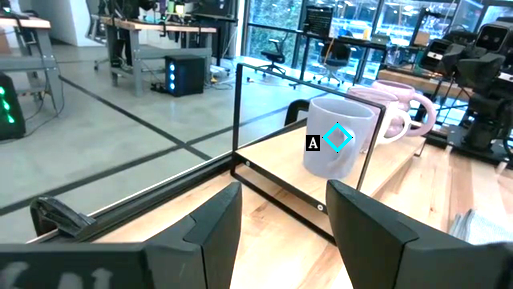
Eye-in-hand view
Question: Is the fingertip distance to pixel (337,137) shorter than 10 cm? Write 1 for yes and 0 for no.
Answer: 0

